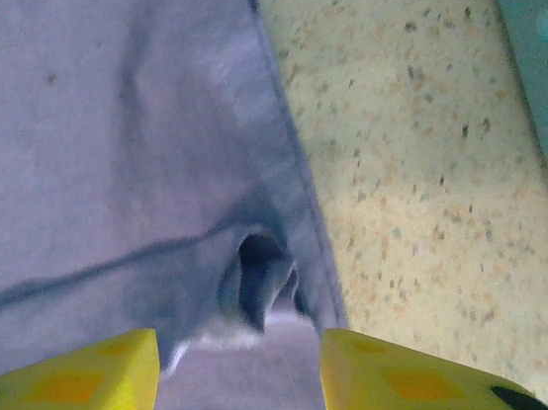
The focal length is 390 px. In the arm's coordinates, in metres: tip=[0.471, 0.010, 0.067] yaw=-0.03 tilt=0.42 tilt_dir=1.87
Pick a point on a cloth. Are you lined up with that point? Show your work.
Cloth: at (114, 180)
Going straight down, the gripper lands at: (255, 295)
Error right in the image ≈ -0.054 m
Error up in the image ≈ 0.041 m
Image right, in the arm's axes = (cos(yaw), sin(yaw)) = (cos(-0.03), sin(-0.03)) = (1.000, -0.030)
Image up, in the arm's axes = (-sin(yaw), cos(yaw)) = (0.030, 1.000)
Move = error right * image right + error up * image up = -0.054 * (1.000, -0.030) + 0.041 * (0.030, 1.000) = (-0.053, 0.043) m
Goal = tip + move = (0.471, 0.010) + (-0.053, 0.043) = (0.418, 0.053) m
Length of the move = sqrt((-0.053)^2 + 0.043^2) = 0.068 m
Lined up (within 0.02 m)? 0.068 >= 0.02, so no
